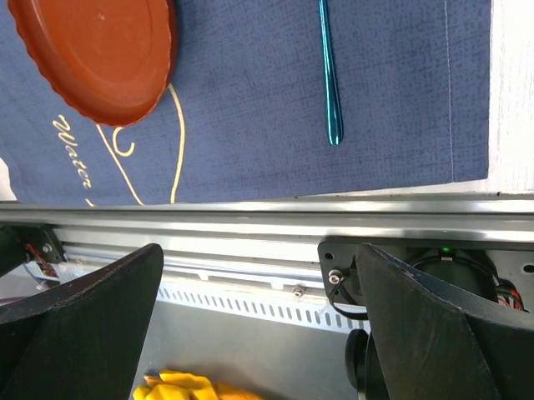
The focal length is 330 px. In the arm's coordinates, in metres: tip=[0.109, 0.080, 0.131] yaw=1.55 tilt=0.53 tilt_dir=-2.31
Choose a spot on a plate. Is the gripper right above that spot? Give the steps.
Plate: pixel (104, 53)
Going straight down, the gripper lands at: (326, 155)
Error right in the image: about -0.198 m
Error up in the image: about 0.061 m
Image right, in the arm's axes = (cos(yaw), sin(yaw)) = (cos(1.55), sin(1.55)) = (0.021, 1.000)
Image up, in the arm's axes = (-sin(yaw), cos(yaw)) = (-1.000, 0.021)
Move = error right * image right + error up * image up = -0.198 * (0.021, 1.000) + 0.061 * (-1.000, 0.021) = (-0.065, -0.197) m
Goal = tip + move = (0.109, 0.080) + (-0.065, -0.197) = (0.044, -0.117) m
Length of the move = sqrt((-0.065)^2 + (-0.197)^2) = 0.207 m
Lined up (within 0.02 m)? 0.207 >= 0.02, so no
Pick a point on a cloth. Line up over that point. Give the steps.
Cloth: pixel (236, 131)
Going straight down, the gripper lands at: (326, 155)
Error right in the image: about -0.075 m
Error up in the image: about 0.007 m
Image right, in the arm's axes = (cos(yaw), sin(yaw)) = (cos(1.55), sin(1.55)) = (0.021, 1.000)
Image up, in the arm's axes = (-sin(yaw), cos(yaw)) = (-1.000, 0.021)
Move = error right * image right + error up * image up = -0.075 * (0.021, 1.000) + 0.007 * (-1.000, 0.021) = (-0.009, -0.075) m
Goal = tip + move = (0.109, 0.080) + (-0.009, -0.075) = (0.100, 0.005) m
Length of the move = sqrt((-0.009)^2 + (-0.075)^2) = 0.076 m
Lined up before moving (within 0.02 m)? 0.076 >= 0.02, so no
